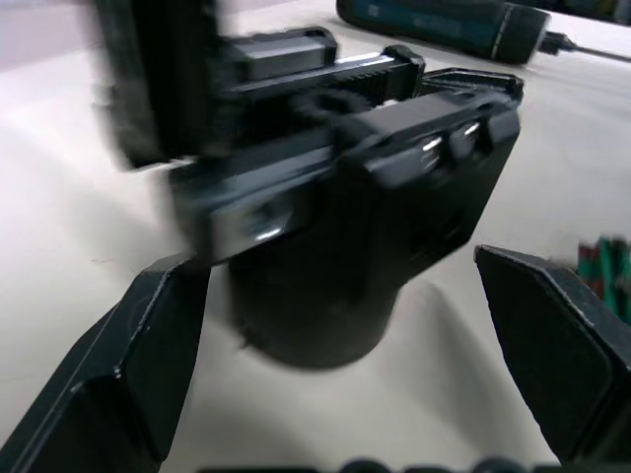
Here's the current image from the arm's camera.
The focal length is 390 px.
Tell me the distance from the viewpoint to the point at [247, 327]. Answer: 3.9 inches
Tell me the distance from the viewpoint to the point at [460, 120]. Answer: 2.7 inches
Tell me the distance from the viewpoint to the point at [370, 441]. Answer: 3.2 inches
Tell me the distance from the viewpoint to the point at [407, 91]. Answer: 4.0 inches
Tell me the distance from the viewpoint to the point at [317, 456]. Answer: 3.1 inches
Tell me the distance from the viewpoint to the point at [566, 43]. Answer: 11.8 inches
